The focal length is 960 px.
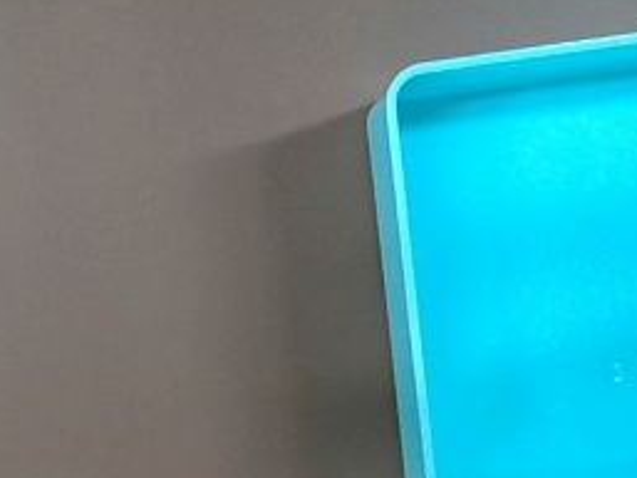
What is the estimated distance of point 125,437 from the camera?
47.9 centimetres

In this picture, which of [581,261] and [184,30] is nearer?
[184,30]

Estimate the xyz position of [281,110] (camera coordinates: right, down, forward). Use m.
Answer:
(-0.019, -0.063, 0.476)

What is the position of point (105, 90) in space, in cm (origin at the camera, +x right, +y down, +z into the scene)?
(-10.5, -7.3, 46.4)

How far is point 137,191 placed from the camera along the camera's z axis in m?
0.47

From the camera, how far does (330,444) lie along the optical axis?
19.41 inches

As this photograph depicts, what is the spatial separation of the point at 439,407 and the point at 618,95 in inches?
6.98

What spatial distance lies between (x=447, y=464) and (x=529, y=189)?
146 millimetres

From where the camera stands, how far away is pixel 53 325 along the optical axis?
47.0cm

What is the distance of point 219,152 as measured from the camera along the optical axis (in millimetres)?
474

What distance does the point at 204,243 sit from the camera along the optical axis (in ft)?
1.56

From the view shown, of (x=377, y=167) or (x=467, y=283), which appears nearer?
(x=377, y=167)

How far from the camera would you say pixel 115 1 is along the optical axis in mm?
461

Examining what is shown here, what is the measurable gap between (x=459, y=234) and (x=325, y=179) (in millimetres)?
73

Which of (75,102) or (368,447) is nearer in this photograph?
(75,102)

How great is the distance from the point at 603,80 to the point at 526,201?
0.07 metres

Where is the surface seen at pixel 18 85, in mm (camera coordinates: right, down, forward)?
(-147, -75, 458)

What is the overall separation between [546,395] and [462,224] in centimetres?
9.9

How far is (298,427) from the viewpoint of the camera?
490 mm

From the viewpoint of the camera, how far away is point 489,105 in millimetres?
490

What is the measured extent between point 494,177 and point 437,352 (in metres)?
0.09
